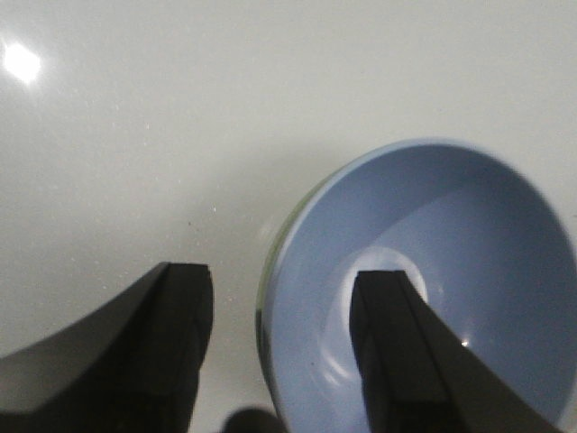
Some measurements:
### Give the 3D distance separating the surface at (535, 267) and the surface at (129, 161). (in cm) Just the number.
19.4

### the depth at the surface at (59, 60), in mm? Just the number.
222

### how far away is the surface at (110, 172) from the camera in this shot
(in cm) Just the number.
22.1

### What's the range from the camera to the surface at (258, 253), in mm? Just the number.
227

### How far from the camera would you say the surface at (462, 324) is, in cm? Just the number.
21.6

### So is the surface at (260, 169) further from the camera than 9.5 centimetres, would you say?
yes

